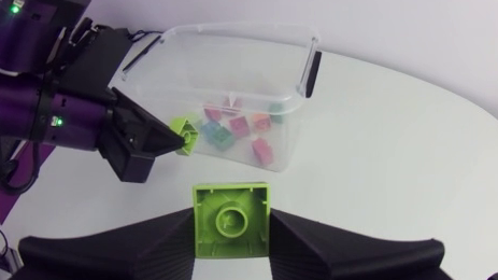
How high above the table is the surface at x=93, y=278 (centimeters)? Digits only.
30.2
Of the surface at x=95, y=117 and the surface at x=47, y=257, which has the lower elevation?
surface at x=95, y=117
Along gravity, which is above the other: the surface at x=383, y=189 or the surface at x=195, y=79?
surface at x=195, y=79
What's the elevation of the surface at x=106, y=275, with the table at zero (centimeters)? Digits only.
30.2
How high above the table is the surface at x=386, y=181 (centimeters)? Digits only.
0.0
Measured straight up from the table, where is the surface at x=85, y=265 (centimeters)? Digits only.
30.5
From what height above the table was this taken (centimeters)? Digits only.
34.0
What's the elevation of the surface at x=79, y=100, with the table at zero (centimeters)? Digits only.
26.7
